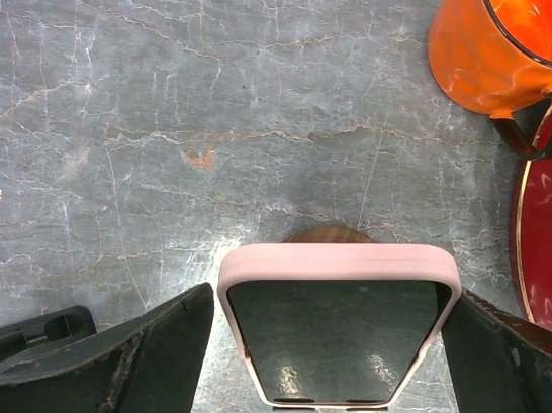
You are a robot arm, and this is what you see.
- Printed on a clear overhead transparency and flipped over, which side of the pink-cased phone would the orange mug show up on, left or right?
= left
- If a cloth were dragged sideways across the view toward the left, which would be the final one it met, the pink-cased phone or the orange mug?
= the pink-cased phone
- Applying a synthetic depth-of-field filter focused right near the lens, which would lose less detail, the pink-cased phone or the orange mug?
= the pink-cased phone
